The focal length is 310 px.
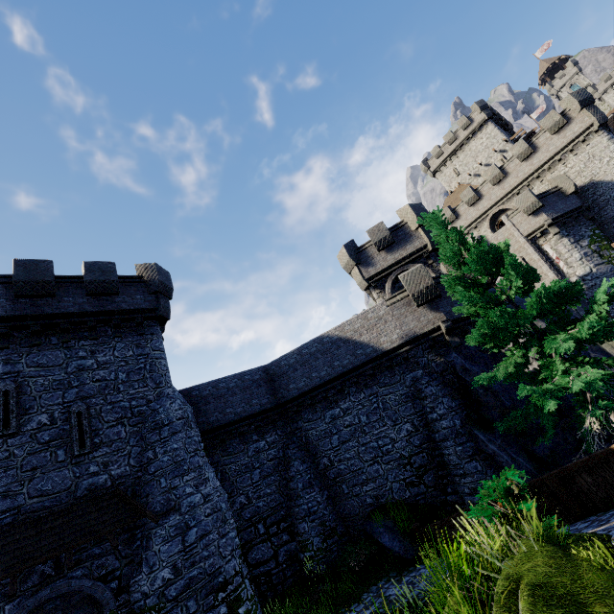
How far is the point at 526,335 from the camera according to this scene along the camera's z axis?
34.1 ft

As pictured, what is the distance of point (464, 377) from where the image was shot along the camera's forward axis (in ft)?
47.2

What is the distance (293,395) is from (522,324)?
12.2 m

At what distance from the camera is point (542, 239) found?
2698cm

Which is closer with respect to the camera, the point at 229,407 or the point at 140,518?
the point at 140,518

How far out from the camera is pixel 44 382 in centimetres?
1261

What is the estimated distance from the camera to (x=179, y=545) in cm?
1128

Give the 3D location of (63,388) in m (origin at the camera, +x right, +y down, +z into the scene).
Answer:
(-10.16, 3.39, 12.83)

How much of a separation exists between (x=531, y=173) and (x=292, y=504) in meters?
35.9

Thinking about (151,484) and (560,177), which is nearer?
(151,484)

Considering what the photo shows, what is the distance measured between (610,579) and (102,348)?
1703 cm

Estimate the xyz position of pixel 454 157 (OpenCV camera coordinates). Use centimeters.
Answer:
(2317, -2348, 4831)

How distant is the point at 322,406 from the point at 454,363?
743 cm

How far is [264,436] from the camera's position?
17547 mm

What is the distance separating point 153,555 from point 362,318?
1347cm

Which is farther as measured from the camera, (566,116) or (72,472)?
(566,116)

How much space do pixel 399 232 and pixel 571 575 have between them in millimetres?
20332

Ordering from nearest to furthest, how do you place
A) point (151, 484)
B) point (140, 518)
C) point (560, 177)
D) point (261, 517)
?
point (140, 518) < point (151, 484) < point (261, 517) < point (560, 177)

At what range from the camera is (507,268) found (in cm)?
1001

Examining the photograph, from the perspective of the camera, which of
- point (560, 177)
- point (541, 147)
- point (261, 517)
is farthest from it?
point (541, 147)

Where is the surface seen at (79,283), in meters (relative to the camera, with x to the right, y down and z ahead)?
(-11.10, -1.14, 14.95)

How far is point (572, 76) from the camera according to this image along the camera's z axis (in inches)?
2931

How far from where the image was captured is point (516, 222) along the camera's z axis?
92.3 ft
